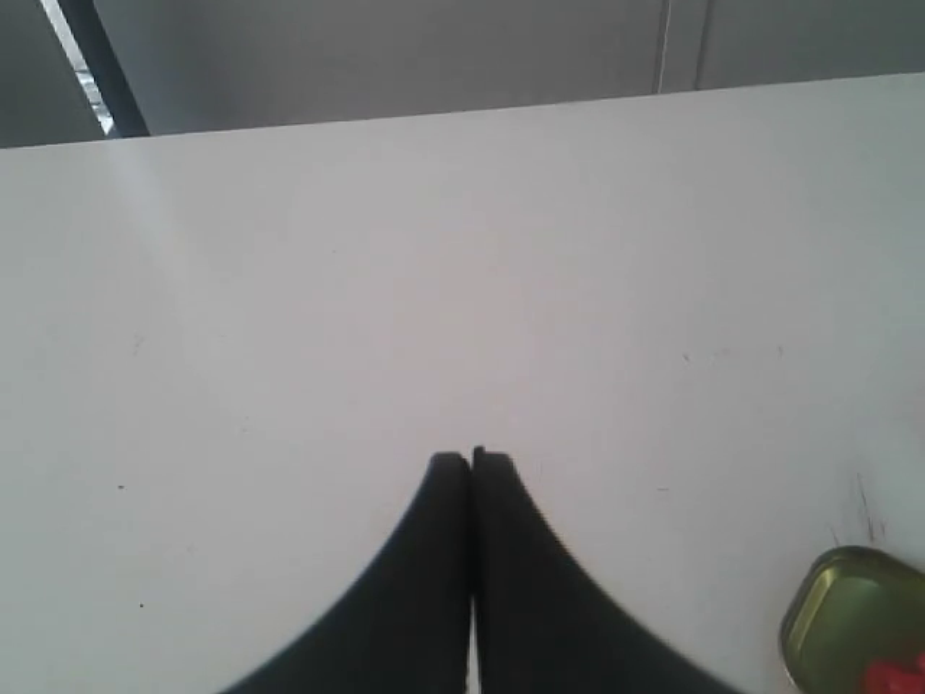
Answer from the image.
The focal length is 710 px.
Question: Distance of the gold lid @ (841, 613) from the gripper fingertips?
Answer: About 274 mm

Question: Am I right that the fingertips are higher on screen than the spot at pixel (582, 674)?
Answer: Yes

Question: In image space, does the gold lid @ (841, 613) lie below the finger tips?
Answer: Yes

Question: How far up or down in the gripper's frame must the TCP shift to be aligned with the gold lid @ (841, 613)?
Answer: 161 mm down

